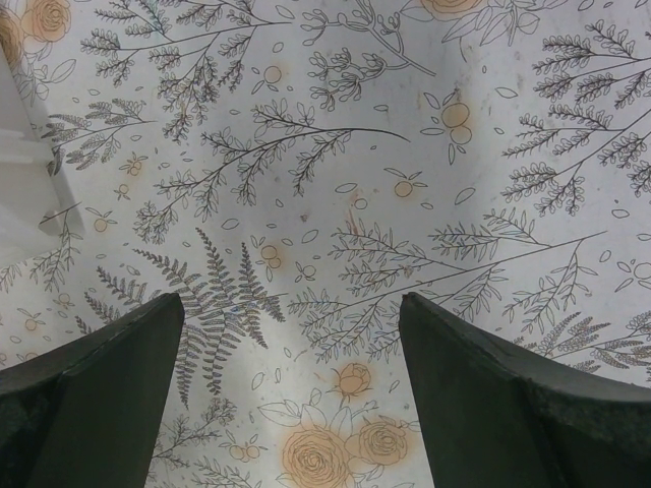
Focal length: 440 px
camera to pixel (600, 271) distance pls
8.6 in.
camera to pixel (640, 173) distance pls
8.3 in.
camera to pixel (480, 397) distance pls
3.5 in.
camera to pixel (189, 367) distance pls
10.2 in.
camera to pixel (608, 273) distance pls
8.6 in.
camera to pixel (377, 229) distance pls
9.1 in.
